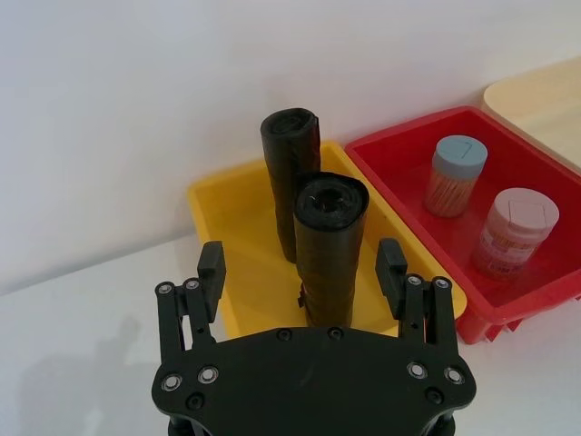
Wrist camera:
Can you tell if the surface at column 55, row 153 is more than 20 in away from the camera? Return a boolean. False
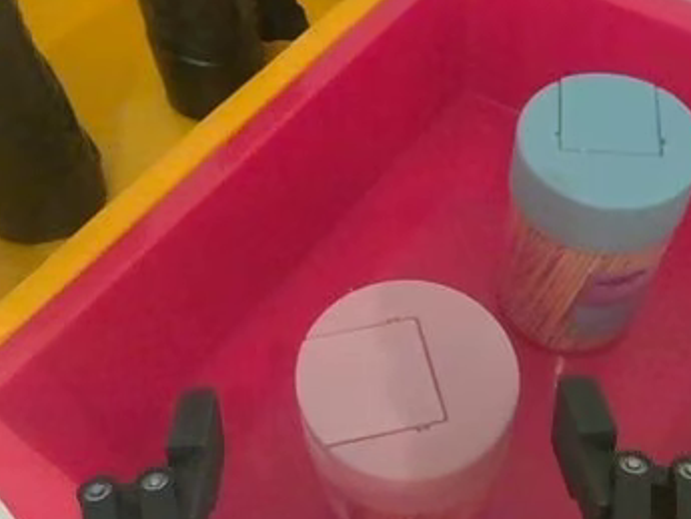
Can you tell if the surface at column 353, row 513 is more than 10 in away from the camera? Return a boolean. False
